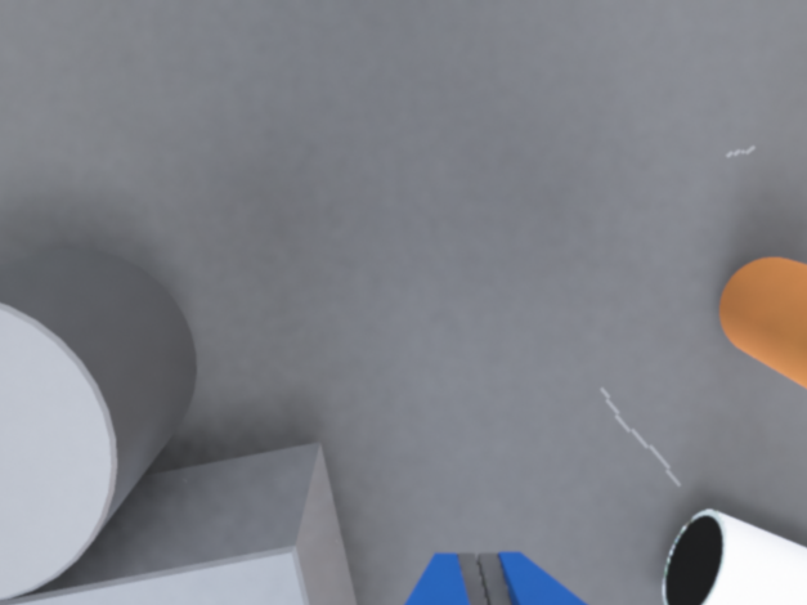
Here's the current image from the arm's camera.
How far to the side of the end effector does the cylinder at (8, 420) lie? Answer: My estimate is 7.0 centimetres left.
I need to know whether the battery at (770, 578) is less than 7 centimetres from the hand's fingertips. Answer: No
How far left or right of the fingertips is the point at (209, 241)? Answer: It's 4.9 centimetres left.
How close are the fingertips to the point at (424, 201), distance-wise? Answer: approx 11.2 centimetres
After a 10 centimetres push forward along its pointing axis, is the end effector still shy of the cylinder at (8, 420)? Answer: No
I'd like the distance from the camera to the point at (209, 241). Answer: About 20.0 centimetres from the camera.
